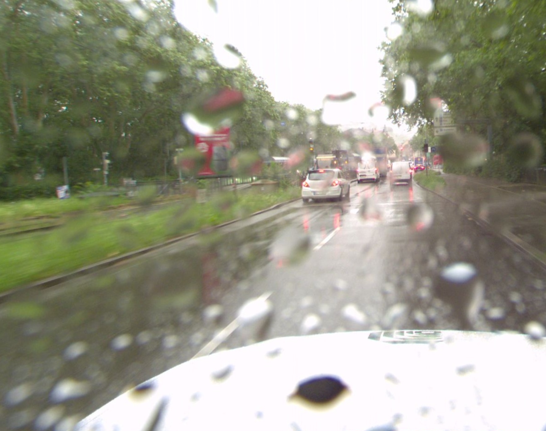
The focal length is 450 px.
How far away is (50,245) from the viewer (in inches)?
352

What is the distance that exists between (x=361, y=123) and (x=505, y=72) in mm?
37125

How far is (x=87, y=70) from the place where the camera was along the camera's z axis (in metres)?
36.9

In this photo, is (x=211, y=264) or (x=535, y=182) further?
(x=535, y=182)

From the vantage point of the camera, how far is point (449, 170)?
56261 mm

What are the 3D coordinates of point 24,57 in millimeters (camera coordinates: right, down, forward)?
(-19174, -12921, 42169)

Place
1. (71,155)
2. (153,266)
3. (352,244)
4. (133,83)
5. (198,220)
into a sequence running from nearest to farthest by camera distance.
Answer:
(352,244)
(153,266)
(198,220)
(133,83)
(71,155)

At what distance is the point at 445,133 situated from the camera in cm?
3307

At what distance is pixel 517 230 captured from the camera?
8.50m

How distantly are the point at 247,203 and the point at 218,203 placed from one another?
1.35m

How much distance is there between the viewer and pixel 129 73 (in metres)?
40.7

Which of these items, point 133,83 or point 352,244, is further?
point 133,83

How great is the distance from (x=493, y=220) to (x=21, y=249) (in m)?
9.41

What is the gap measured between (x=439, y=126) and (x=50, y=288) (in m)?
31.2

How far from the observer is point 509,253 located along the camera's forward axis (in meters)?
6.82

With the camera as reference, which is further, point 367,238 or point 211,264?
point 211,264

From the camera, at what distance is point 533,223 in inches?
358

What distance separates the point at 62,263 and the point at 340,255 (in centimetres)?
425

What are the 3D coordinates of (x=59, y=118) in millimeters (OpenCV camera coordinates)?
(-21471, -10587, 55235)

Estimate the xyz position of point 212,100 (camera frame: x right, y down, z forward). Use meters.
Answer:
(-5.59, -11.54, 47.68)

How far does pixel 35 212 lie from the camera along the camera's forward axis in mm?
21084

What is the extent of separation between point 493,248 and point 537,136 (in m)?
16.5

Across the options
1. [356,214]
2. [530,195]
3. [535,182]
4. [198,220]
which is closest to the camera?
[198,220]
